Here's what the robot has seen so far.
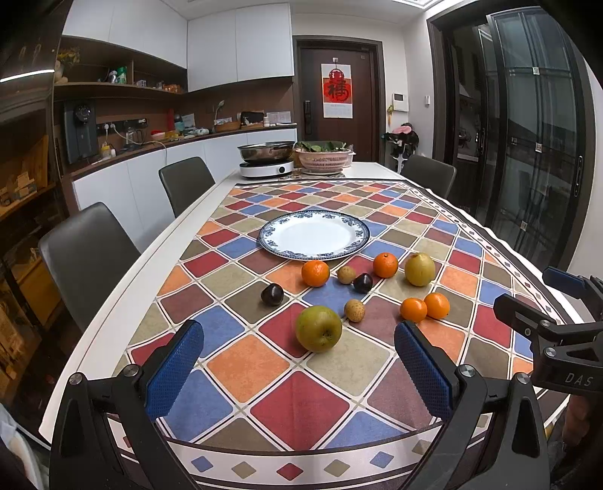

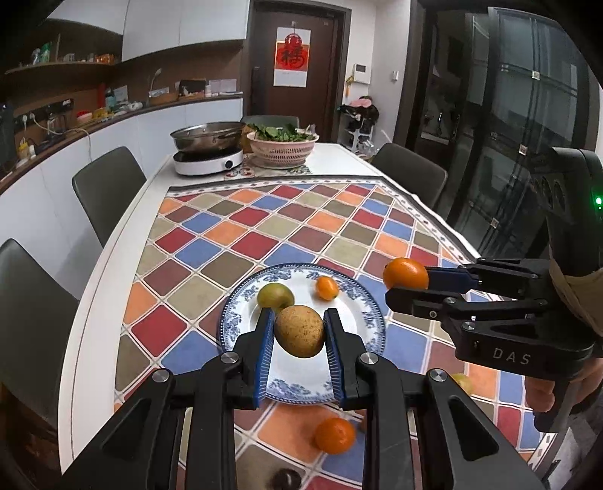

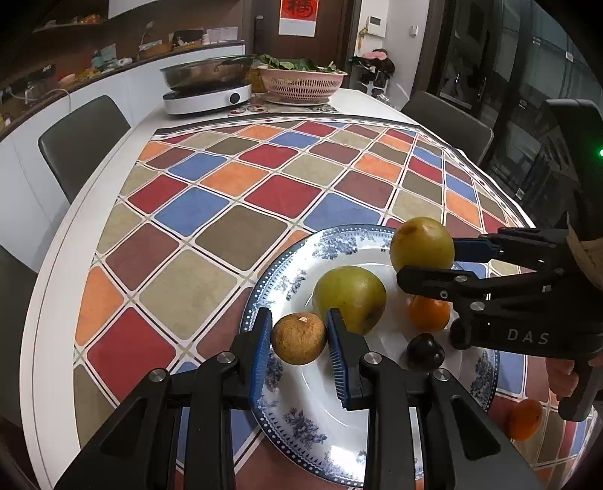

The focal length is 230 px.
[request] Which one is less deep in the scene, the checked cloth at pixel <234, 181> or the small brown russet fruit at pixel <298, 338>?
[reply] The small brown russet fruit
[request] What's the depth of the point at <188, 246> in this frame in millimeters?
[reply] Around 203 millimeters
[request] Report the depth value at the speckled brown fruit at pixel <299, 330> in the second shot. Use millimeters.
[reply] Around 102 millimeters
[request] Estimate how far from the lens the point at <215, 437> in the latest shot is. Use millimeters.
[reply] Around 43 millimeters
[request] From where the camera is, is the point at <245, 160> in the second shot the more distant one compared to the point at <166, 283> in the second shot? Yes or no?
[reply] Yes
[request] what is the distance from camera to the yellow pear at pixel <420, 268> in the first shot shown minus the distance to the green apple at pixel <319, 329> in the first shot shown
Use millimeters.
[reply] Around 79 millimeters
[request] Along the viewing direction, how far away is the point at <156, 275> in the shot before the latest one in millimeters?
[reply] Around 346 millimeters
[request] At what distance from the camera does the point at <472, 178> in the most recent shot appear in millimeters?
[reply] Around 379 millimeters
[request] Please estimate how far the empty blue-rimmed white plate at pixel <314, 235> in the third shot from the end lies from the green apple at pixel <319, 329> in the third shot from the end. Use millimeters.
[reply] Around 274 millimeters
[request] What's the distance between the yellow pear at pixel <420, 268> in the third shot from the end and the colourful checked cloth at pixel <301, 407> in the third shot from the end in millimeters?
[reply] Around 236 millimeters
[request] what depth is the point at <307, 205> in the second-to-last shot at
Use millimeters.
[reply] Around 557 millimeters
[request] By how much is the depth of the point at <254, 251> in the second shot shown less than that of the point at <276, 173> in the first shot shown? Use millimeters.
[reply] 524 millimeters
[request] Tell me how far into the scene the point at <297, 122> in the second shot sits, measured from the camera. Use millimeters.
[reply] Around 1196 millimeters
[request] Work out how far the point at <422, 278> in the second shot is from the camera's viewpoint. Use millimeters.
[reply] Around 145 millimeters
